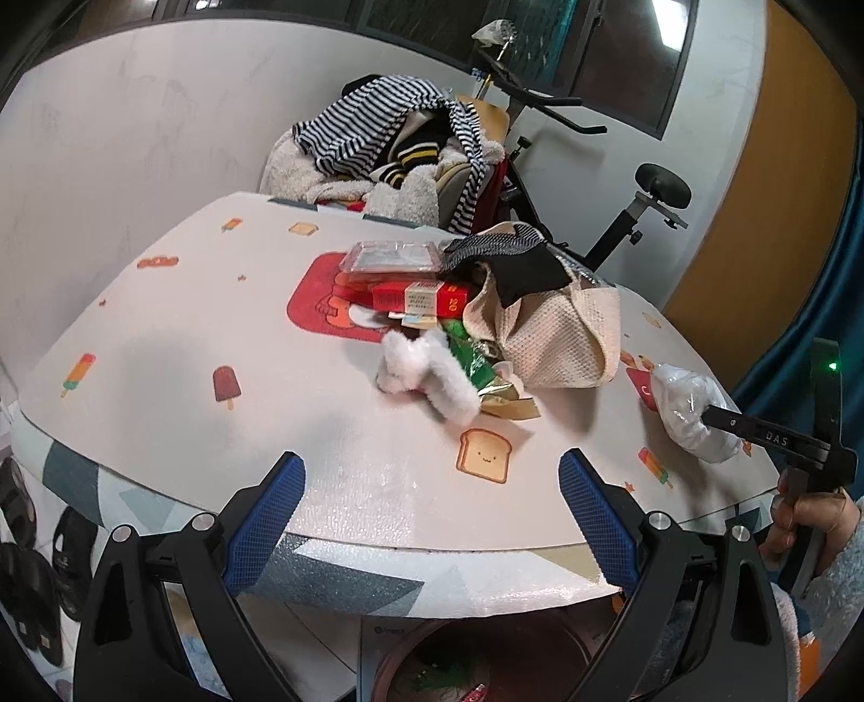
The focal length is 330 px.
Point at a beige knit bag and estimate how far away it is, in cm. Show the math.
Location: (559, 337)
Opposite edges: (536, 387), (546, 292)
Apparent size = sqrt((546 - 536)^2 + (387 - 292)^2) = 96 px
Actual size ≈ 8.4 cm
Depth = focal length * actual size / apparent size = 330 * 8.4 / 96 = 28.9 cm
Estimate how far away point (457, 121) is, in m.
0.70
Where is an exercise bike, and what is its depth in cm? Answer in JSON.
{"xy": [664, 191], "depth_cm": 71.7}
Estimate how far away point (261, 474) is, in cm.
17.9
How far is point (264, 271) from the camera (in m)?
0.34
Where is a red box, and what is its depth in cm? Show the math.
Location: (445, 301)
Opposite edges: (371, 291), (466, 302)
Apparent size = sqrt((466 - 371)^2 + (302 - 291)^2) = 96 px
Actual size ≈ 9.0 cm
Depth = focal length * actual size / apparent size = 330 * 9.0 / 96 = 30.9 cm
